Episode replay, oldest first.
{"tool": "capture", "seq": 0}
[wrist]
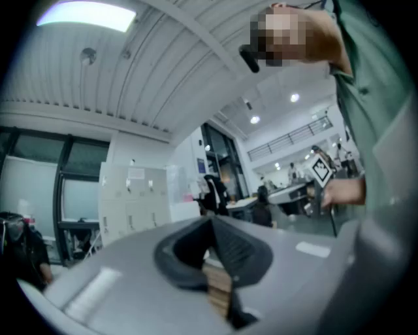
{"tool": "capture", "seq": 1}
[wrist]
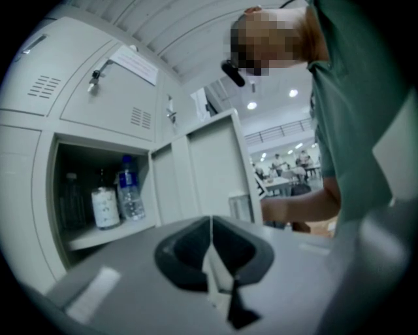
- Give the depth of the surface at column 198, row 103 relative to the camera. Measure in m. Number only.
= 1.88
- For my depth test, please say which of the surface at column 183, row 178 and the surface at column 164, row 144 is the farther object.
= surface at column 164, row 144
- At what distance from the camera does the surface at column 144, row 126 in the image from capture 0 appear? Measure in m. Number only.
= 1.74
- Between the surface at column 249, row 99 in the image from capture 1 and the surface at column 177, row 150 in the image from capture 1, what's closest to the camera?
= surface at column 177, row 150 in the image from capture 1
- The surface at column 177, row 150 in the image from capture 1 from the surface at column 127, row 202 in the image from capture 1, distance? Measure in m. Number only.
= 0.26
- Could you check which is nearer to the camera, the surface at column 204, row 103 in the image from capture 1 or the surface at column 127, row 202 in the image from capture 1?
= surface at column 127, row 202 in the image from capture 1
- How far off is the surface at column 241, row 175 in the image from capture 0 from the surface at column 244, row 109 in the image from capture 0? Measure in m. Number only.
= 3.67
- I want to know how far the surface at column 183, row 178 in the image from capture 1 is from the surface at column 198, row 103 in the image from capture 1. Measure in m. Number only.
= 2.20
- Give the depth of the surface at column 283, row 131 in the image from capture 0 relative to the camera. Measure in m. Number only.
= 5.22
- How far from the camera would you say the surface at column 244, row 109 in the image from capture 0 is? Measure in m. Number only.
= 4.68
